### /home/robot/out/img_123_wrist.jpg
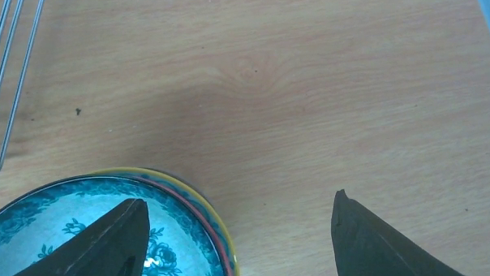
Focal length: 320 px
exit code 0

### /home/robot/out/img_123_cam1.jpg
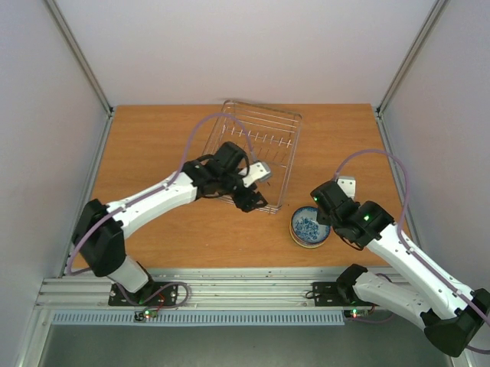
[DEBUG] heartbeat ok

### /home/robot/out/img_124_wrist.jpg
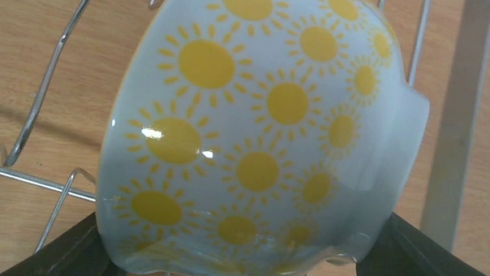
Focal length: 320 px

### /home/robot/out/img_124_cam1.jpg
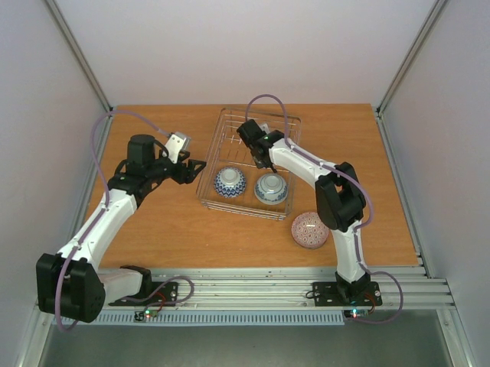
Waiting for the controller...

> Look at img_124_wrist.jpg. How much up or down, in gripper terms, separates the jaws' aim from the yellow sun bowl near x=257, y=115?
up by 43 mm
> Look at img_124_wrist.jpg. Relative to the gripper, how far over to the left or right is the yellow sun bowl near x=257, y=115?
right by 3 mm
